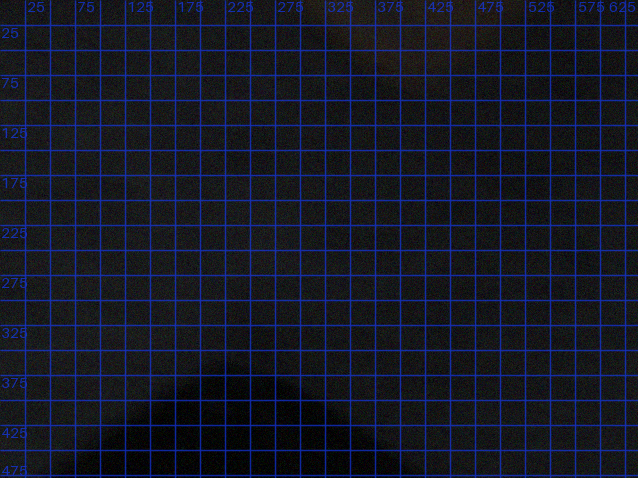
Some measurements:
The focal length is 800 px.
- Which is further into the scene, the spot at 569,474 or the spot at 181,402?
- It would be the spot at 569,474.
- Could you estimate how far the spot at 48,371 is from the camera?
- About 0.129 m from the camera.
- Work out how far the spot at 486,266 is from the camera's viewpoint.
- Maybe 0.144 m.
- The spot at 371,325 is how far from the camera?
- 0.139 m, roughly.
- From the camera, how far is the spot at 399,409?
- That's 0.139 m.
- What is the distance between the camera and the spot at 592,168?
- Looks like 0.150 m.
